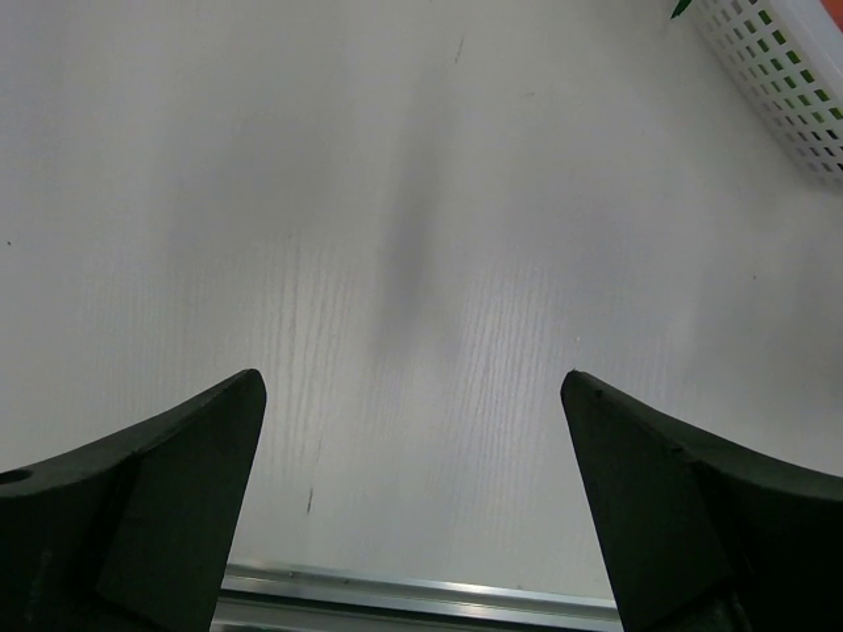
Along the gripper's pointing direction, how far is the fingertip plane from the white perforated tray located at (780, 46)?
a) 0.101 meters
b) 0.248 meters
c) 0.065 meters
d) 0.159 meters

d

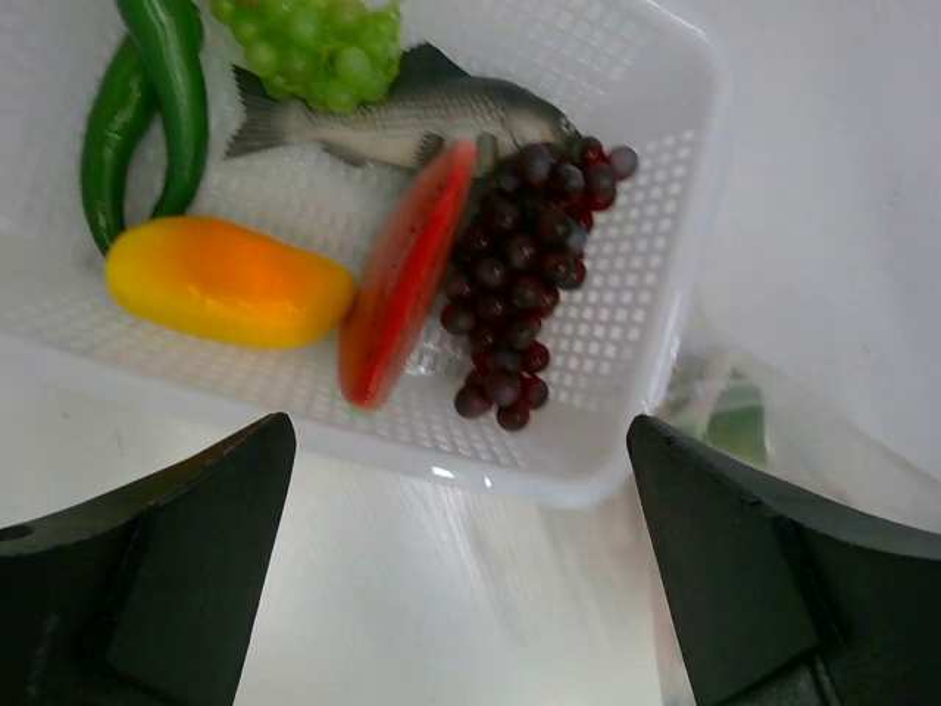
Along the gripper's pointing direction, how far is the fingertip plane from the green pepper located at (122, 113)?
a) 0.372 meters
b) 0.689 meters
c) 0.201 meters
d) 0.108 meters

c

